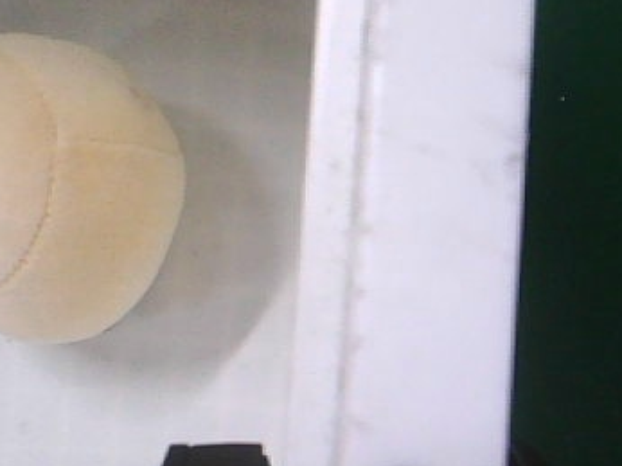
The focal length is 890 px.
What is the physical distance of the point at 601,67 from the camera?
320 millimetres

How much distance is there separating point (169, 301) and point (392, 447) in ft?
0.722

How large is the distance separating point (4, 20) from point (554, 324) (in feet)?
0.697

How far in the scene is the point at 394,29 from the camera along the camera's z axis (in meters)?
0.081

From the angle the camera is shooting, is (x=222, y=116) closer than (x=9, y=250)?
No

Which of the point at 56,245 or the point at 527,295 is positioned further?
the point at 527,295

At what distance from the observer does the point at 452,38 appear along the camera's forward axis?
81mm

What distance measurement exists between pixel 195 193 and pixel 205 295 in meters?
0.033

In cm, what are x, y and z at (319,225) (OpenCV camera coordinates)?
(0.1, -0.1, 8.0)

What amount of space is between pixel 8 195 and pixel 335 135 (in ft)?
0.526

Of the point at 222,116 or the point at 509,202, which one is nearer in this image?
the point at 509,202

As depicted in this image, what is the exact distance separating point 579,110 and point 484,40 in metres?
0.254

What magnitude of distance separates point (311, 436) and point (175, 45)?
0.239 metres

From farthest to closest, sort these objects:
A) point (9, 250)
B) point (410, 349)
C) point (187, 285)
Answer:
point (187, 285) > point (9, 250) > point (410, 349)

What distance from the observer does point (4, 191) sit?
0.730ft

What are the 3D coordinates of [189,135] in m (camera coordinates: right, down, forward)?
(-0.039, -0.032, 0.293)

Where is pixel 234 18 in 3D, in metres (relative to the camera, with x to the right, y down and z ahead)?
(-0.025, -0.070, 0.296)

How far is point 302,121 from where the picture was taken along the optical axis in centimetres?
29.0

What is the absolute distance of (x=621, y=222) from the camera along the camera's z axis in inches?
12.23

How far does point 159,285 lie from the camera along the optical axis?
288 millimetres

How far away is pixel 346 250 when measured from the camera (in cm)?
7.9

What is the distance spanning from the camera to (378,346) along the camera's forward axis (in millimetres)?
77

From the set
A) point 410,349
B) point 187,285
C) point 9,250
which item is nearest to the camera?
point 410,349
